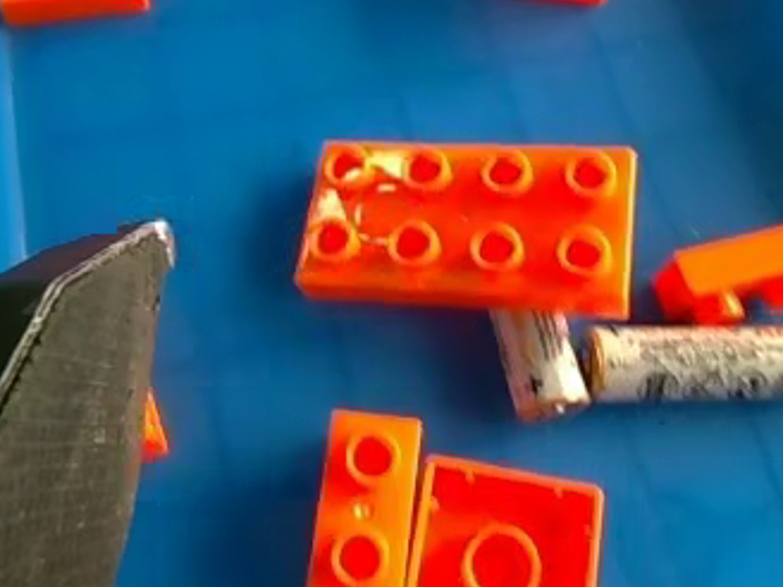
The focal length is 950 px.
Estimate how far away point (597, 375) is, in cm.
17.7
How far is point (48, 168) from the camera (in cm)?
19.9
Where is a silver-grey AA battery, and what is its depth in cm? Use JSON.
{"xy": [638, 363], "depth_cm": 17.6}
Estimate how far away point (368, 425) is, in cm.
15.9
